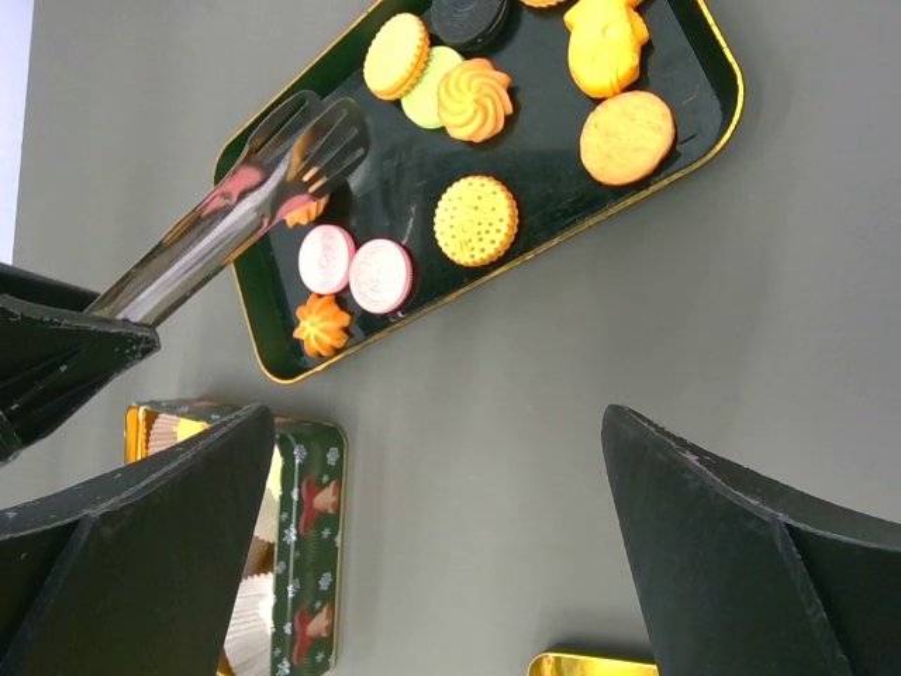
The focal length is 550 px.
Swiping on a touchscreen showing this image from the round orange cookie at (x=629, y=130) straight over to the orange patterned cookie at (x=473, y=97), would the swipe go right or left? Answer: Left.
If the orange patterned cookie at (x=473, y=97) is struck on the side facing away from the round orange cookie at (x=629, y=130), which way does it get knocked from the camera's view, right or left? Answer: Right.
